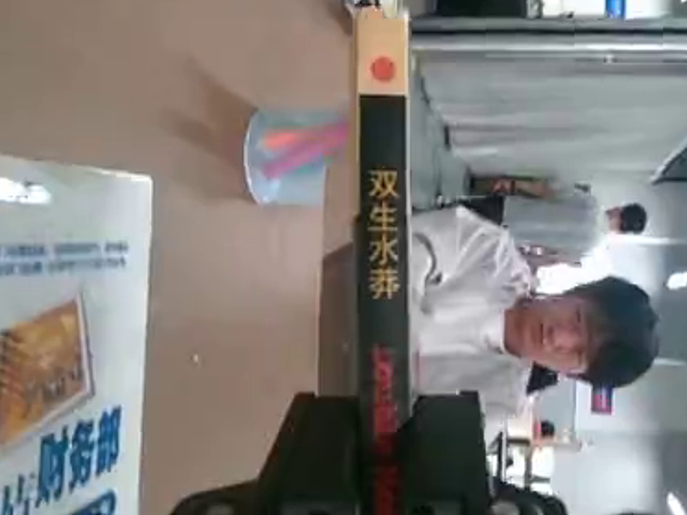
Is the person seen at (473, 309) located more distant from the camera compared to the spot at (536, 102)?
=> no
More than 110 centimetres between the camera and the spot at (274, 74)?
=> no
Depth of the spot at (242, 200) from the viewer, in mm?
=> around 594 millimetres
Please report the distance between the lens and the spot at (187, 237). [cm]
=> around 51 centimetres
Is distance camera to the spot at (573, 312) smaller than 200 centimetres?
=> yes
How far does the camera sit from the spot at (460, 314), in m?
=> around 1.30 metres
